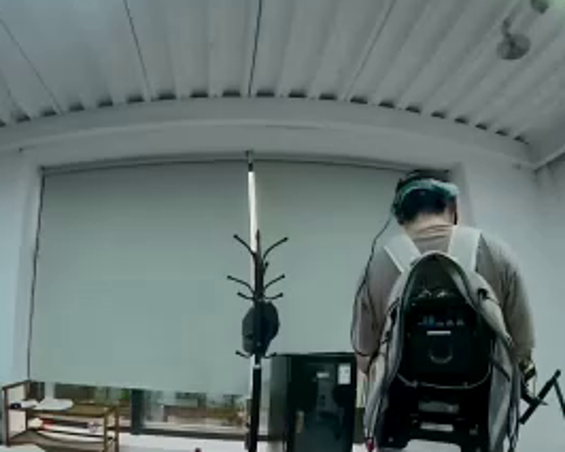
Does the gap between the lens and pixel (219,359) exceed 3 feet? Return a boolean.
True
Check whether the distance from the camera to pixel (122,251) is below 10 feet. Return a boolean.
True
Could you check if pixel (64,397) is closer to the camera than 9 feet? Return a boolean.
True
